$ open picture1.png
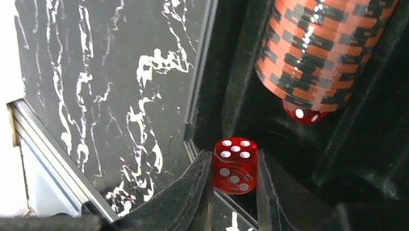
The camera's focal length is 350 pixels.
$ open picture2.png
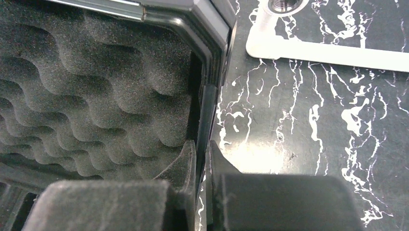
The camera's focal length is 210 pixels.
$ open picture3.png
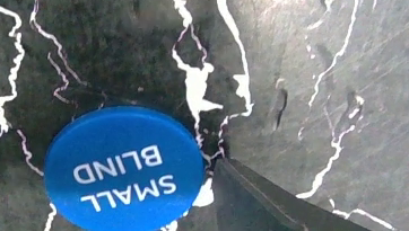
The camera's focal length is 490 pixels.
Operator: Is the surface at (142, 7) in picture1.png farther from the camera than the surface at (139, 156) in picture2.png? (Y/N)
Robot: Y.
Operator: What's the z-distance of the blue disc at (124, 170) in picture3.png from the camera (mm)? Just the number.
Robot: 143
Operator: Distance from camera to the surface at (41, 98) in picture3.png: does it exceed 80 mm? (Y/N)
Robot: Y.
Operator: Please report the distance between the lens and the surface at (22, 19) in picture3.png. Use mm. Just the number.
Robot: 118
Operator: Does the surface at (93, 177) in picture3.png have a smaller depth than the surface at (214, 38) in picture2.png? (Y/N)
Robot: N.
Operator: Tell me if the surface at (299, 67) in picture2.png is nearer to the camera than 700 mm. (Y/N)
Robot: Y.
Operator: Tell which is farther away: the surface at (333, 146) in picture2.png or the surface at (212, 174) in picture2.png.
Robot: surface at (333, 146) in picture2.png
